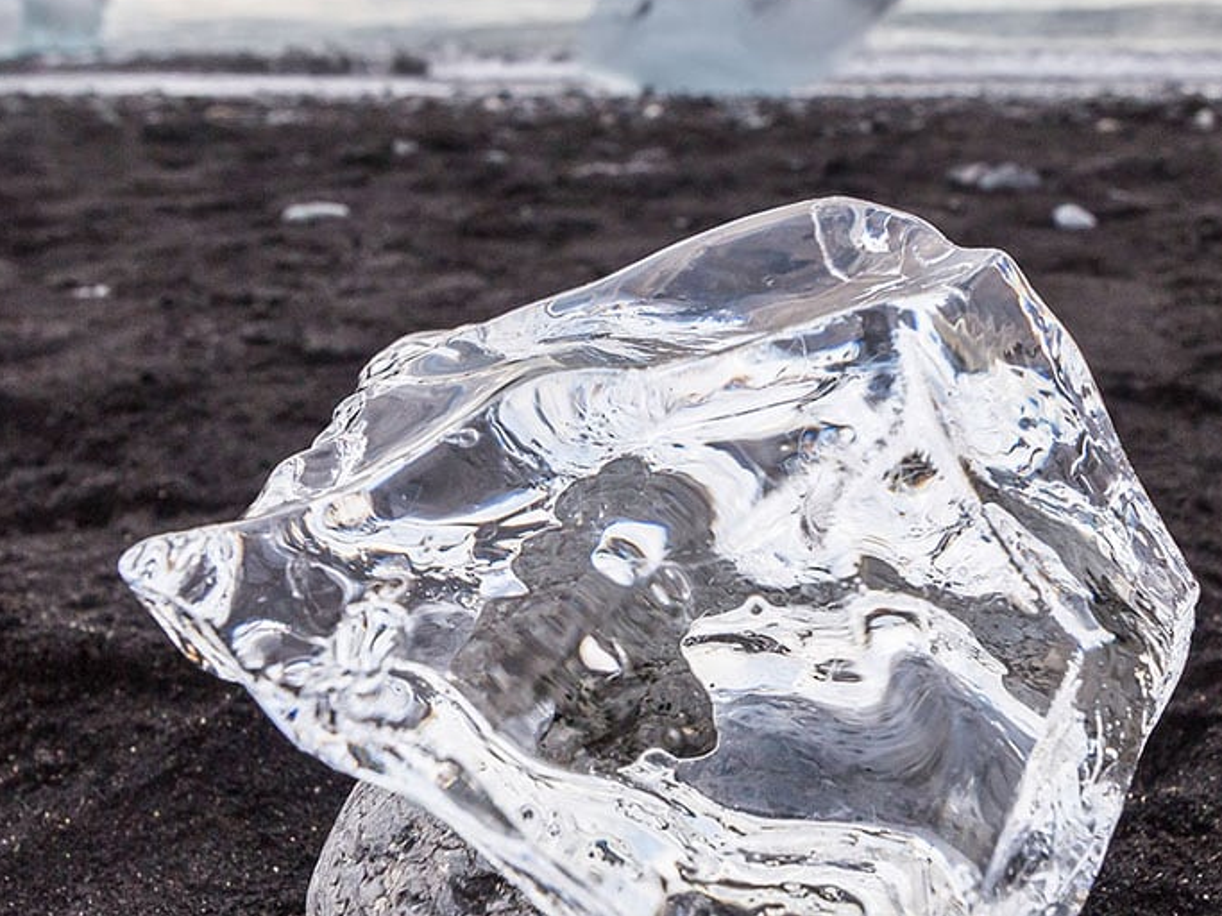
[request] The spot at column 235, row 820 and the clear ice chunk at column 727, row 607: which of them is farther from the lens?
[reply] the spot at column 235, row 820
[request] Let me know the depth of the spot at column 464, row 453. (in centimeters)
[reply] 49.3 cm
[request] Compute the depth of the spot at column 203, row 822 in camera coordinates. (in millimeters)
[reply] 615 mm
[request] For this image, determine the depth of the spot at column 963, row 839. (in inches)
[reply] 17.3 in
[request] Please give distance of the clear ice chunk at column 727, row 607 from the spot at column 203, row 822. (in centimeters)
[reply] 23.9 cm
